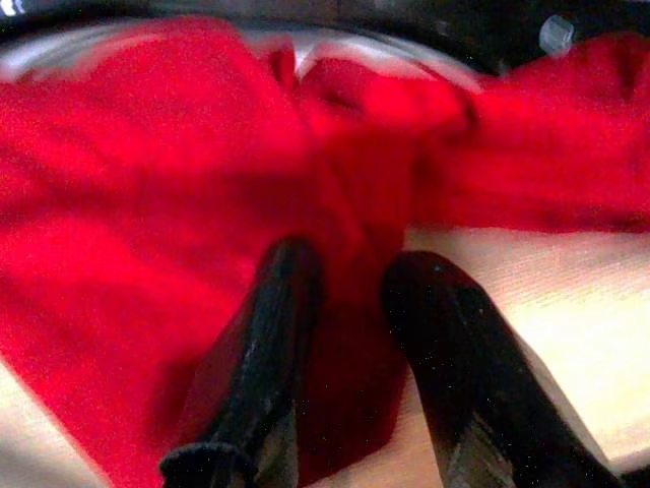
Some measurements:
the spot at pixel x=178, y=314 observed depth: 9.6 centimeters
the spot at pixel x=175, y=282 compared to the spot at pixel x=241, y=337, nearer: the spot at pixel x=241, y=337
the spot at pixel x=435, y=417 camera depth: 7.5 centimeters
